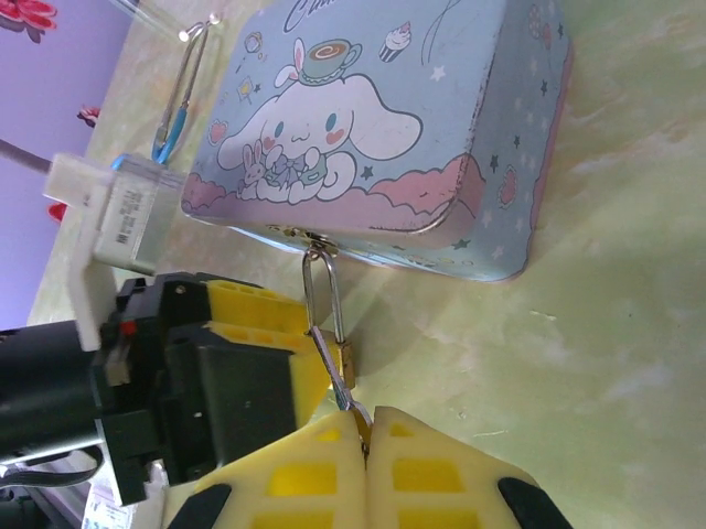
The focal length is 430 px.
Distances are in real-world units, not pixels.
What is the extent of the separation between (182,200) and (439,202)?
0.546 feet

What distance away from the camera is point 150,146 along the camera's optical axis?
500mm

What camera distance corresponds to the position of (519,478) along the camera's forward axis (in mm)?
65

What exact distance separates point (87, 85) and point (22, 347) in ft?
2.41

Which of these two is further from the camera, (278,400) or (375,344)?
(375,344)

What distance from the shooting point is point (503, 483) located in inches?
2.47

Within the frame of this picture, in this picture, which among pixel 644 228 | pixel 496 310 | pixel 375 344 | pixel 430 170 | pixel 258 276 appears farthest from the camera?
pixel 258 276

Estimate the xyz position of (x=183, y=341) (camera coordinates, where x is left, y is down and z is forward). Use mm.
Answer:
(66, 29, 164)

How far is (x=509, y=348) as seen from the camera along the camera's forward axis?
0.593 ft

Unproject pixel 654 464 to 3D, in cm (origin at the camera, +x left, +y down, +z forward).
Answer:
(-9.9, 6.6, 14.1)

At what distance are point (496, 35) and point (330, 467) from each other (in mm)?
136

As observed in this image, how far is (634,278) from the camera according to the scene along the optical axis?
6.27 inches

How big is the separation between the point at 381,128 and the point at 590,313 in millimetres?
107

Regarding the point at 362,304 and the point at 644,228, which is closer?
the point at 644,228

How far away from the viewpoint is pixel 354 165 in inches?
6.37

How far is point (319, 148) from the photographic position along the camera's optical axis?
0.18 m

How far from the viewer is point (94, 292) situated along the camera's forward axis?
17.0 cm
